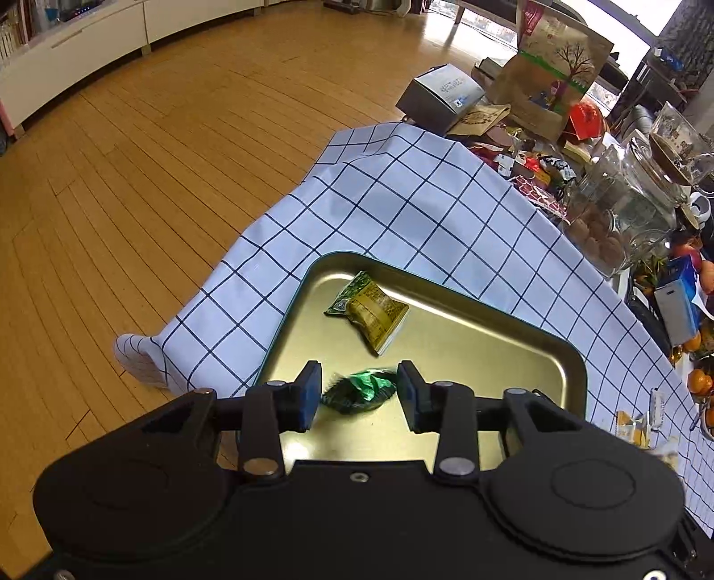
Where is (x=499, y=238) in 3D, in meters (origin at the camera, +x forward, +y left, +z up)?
(0.338, -0.152, 0.057)

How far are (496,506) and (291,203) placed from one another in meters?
0.341

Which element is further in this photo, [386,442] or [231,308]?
[231,308]

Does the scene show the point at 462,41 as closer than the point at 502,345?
No

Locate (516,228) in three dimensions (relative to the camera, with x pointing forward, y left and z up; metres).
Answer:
(0.343, -0.177, 0.070)

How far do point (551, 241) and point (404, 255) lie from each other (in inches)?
7.03

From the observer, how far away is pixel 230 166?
0.763m

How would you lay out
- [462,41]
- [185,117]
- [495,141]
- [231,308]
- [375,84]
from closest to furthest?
1. [231,308]
2. [495,141]
3. [185,117]
4. [375,84]
5. [462,41]

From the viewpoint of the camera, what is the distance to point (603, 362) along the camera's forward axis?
33.3cm

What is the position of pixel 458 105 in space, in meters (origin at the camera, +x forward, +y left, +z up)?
(0.378, -0.130, 0.245)

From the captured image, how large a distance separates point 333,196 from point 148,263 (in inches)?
19.26

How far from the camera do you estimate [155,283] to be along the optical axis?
0.585 m

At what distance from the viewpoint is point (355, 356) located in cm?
28.6

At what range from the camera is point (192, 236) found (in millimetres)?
651

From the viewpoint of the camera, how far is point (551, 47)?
36.7 centimetres

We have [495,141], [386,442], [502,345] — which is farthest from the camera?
[495,141]

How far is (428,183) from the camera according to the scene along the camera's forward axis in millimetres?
343

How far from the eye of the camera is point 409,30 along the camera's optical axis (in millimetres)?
1568

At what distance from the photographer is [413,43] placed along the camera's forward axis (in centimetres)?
143.7

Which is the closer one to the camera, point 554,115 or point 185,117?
point 554,115

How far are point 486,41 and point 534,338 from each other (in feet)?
8.362

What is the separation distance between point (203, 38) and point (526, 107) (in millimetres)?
1551

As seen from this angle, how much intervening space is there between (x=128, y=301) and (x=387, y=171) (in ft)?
1.844
